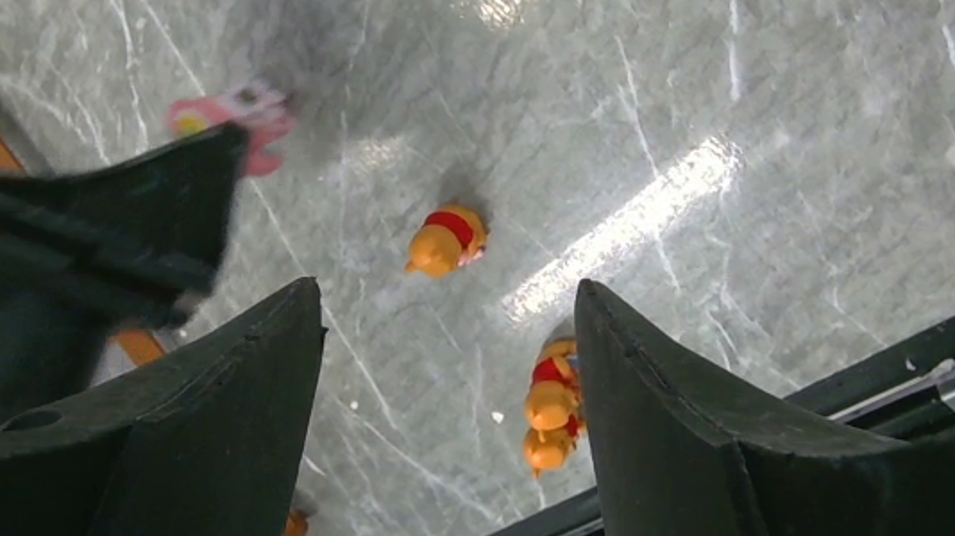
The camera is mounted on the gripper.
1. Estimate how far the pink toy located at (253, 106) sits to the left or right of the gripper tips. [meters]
Left 0.102 m.
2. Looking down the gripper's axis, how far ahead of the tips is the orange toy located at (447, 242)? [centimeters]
~12.9 cm.
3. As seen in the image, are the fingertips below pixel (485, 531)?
No.
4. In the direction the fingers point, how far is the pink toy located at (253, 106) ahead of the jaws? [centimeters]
~17.6 cm.
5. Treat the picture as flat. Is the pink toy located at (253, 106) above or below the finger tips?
Above.
